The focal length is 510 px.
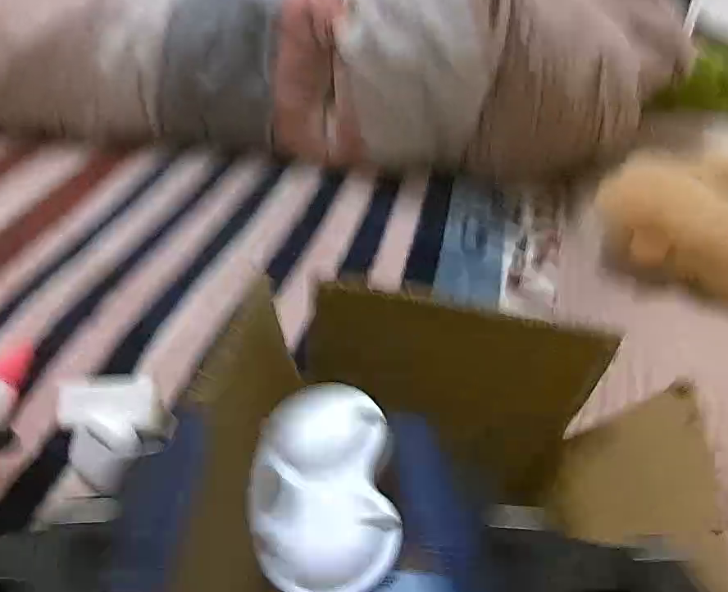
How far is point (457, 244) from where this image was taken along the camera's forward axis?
0.544 metres

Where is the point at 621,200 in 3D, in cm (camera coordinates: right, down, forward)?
(23.5, -8.4, 41.0)

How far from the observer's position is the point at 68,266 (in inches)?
17.21

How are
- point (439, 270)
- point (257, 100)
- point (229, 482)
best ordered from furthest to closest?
point (257, 100) → point (439, 270) → point (229, 482)

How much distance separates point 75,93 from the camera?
0.549 metres

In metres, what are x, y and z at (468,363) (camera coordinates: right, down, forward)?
(0.046, 0.029, 0.215)

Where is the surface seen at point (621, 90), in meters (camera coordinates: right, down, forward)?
(0.297, -0.224, 0.480)

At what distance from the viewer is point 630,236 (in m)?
0.391

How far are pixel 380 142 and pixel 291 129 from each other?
0.365 ft

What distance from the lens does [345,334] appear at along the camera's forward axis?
21.6 centimetres

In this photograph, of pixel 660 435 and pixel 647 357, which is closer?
pixel 660 435

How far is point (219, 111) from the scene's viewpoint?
574 mm

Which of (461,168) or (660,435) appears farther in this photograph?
(461,168)

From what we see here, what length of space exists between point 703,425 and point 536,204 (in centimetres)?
49.8

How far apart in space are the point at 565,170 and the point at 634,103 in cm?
13.6

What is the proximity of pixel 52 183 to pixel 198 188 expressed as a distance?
0.656ft

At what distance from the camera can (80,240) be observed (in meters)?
0.470

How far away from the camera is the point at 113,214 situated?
51.1cm

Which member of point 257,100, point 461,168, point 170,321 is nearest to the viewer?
point 170,321

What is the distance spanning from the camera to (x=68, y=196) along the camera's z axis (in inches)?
20.66

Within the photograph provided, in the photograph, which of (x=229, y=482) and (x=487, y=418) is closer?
(x=229, y=482)

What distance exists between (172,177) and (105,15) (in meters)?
0.247

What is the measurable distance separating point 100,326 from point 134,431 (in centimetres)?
13.8
